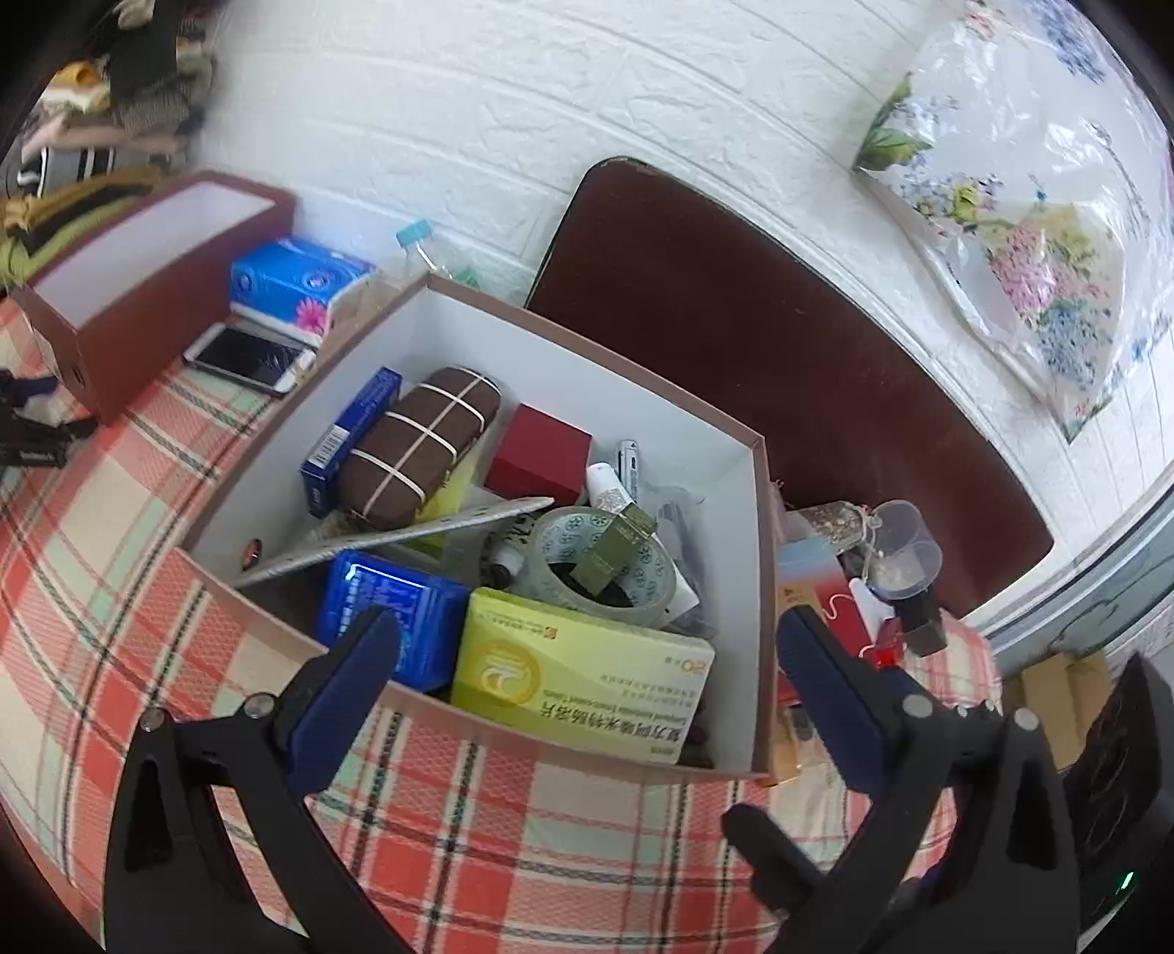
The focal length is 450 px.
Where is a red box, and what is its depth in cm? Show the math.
Position in the image: (544, 455)
Edge pixels: (500, 444), (584, 482)
Size in the image = sqrt((584 - 500)^2 + (482 - 444)^2) = 92 px
Real size ≈ 6.9 cm
Distance = focal length * real size / size in the image = 450 * 6.9 / 92 = 33.8 cm
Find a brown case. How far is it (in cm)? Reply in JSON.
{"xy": [401, 461], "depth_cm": 26.7}
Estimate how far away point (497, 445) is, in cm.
35.9
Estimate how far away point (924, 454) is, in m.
0.398
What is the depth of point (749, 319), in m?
0.356
